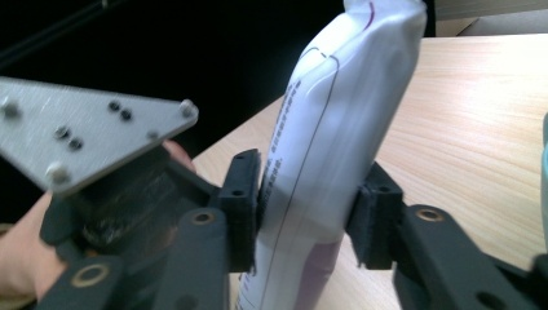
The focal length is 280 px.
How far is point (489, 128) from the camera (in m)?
0.285
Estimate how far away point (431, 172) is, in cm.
27.6
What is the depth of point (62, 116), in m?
0.117
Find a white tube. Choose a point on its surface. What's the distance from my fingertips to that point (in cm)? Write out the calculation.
Where the fingertips would meet: at (295, 171), depth ≈ 11.2 cm
White tube: at (354, 67), depth ≈ 7.2 cm
Ahead = object depth - fingertip depth = 7.2 - 11.2 = -4.0 cm
Right of the fingertips ≈ 1.2 cm
Down from the fingertips ≈ -2.9 cm
Straight-line distance = sqrt(ahead^2 + right^2 + down^2) = sqrt((-4.0)^2 + 1.2^2 + (-2.9)^2) = 5.1 cm
